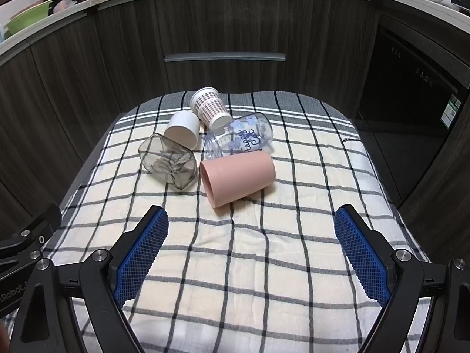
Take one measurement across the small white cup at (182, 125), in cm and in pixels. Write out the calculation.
Real size ≈ 6.5 cm
Endpoints: (170, 119), (199, 135)
Size in the image = √((199 - 170)² + (135 - 119)²) = 33 px
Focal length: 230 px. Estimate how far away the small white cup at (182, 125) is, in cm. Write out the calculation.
Distance = focal length × real size / size in the image = 230 × 6.5 / 33 = 45.3 cm
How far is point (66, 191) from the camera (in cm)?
81.3
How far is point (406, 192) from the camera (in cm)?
63.0
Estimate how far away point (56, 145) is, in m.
0.747
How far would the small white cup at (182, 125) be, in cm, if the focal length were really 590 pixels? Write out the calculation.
Distance = focal length × real size / size in the image = 590 × 6.5 / 33 = 116.2 cm
